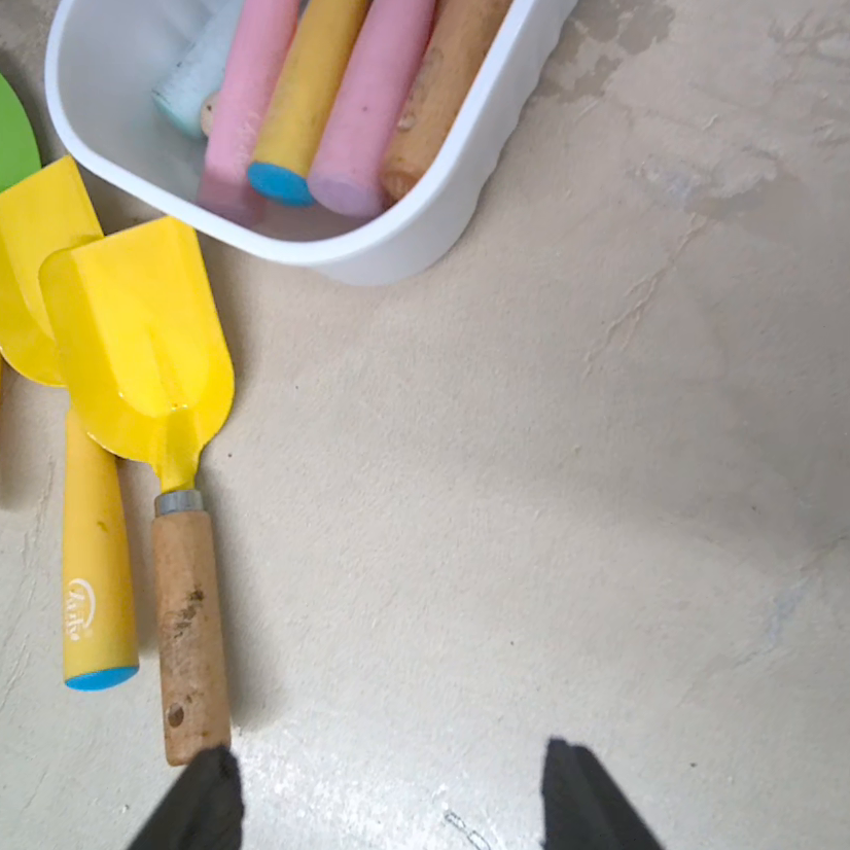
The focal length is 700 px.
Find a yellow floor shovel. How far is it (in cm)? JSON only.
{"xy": [149, 341], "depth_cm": 27.7}
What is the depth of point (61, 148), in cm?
33.1
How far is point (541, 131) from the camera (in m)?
0.259
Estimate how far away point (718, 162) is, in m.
0.239
